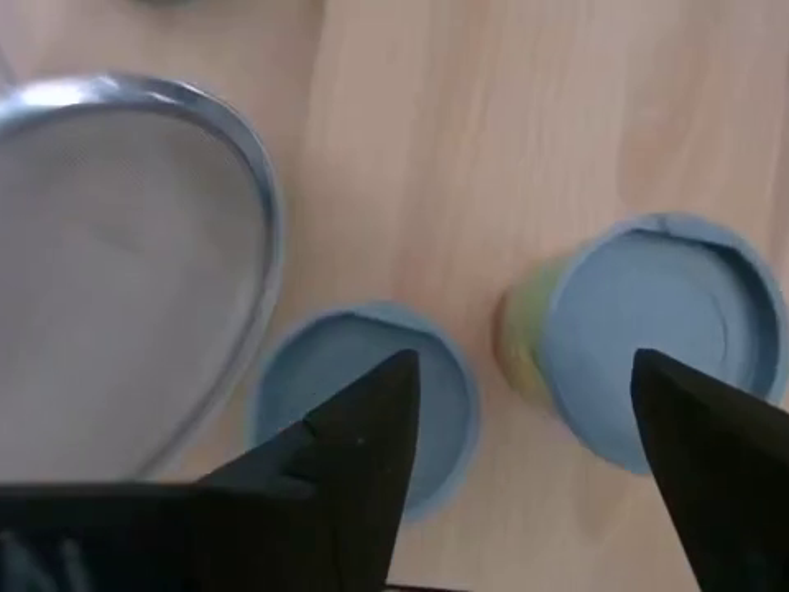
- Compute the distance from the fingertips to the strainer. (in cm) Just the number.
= 19.9
